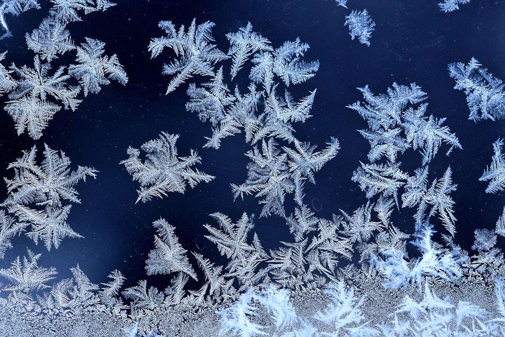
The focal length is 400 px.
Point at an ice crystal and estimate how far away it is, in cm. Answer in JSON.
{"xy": [402, 124], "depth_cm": 8.0}
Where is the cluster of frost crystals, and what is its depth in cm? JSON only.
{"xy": [252, 105], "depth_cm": 8.1}
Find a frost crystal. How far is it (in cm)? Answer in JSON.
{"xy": [163, 167], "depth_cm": 8.2}
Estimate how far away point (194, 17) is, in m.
0.08
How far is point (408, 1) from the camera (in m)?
0.08
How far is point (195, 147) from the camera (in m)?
0.08
